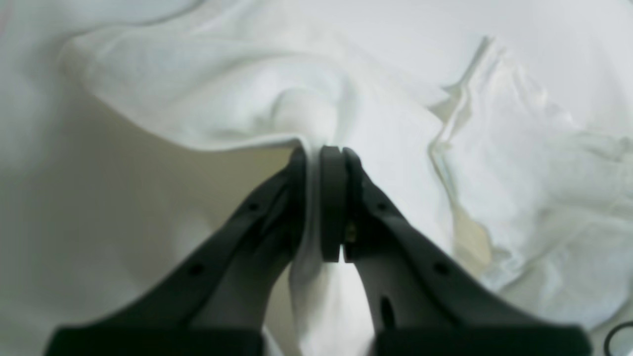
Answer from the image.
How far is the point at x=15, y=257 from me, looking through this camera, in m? 0.129 metres
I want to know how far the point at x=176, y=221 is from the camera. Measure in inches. 5.9 inches
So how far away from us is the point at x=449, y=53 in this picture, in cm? 22.3 centimetres
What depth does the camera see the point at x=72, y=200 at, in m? 0.140 metres
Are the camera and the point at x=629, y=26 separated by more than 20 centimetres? yes
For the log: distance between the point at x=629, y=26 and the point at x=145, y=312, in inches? 19.7 inches
